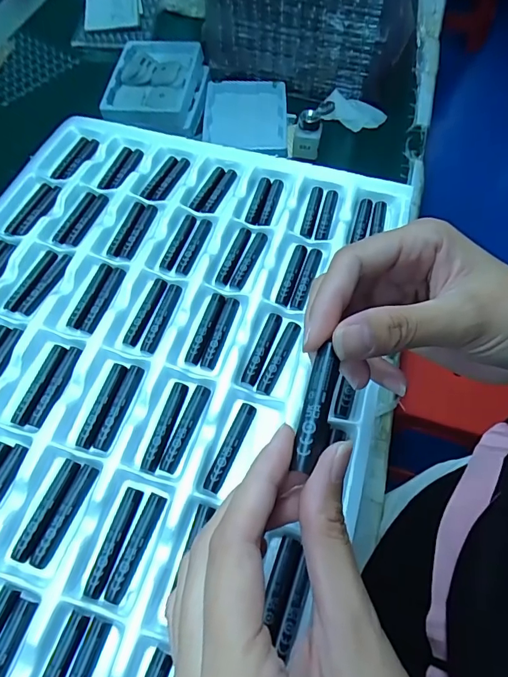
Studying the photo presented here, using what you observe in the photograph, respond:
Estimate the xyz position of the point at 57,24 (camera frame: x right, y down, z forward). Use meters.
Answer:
(-0.472, -0.755, 1.049)

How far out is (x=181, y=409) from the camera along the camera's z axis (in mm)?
268

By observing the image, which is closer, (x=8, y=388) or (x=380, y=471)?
(x=8, y=388)

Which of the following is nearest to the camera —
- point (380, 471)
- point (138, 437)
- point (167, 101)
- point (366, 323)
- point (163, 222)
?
point (366, 323)

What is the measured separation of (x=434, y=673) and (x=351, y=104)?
3.153 feet

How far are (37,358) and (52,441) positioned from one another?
0.196 feet

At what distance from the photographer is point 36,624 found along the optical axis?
0.215 meters

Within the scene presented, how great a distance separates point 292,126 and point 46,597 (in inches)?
37.75

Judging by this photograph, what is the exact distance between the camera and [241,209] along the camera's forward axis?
0.349 m

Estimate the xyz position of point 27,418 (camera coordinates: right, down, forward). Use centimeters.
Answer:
(-13.8, 4.8, 26.5)

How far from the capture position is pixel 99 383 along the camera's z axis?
0.910 ft

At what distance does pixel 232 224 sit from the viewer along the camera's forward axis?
0.341 metres

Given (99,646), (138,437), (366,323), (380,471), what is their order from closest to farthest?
(366,323) < (99,646) < (138,437) < (380,471)

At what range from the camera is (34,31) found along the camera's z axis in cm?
104.0

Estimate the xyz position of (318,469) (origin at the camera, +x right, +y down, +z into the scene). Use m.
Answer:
(0.023, 0.047, 0.158)

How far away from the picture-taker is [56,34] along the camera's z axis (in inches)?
41.03

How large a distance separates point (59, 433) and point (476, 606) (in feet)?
0.893

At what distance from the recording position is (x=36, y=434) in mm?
258

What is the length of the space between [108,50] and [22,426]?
3.556ft

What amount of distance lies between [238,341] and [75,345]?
0.108 m

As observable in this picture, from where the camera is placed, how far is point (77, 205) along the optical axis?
0.355 meters

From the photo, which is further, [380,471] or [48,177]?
[380,471]

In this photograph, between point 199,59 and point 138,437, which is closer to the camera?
point 138,437
